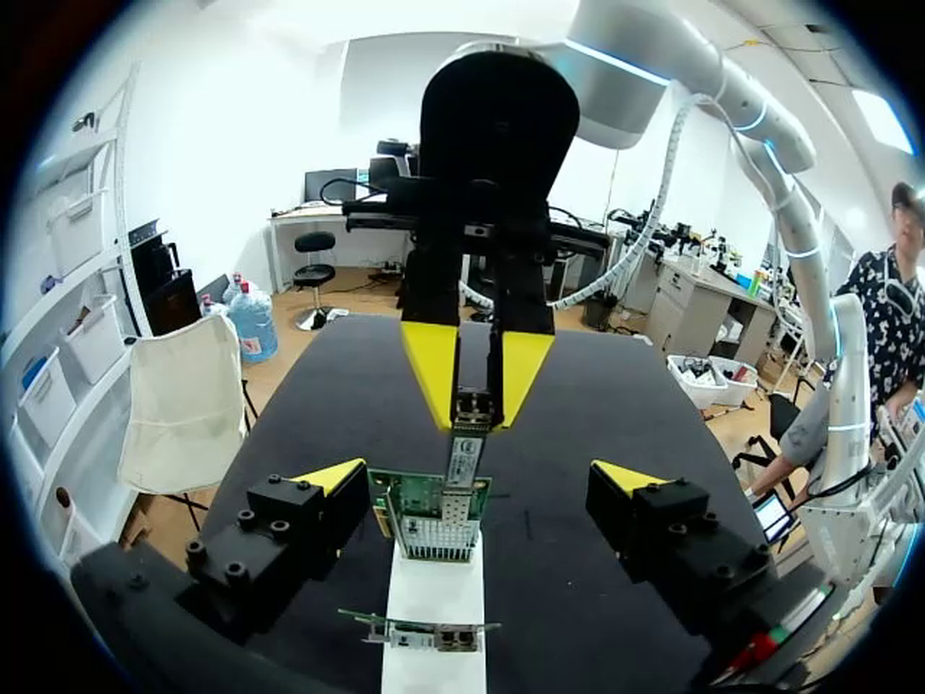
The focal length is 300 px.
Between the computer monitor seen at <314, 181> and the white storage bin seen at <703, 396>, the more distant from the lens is the computer monitor.
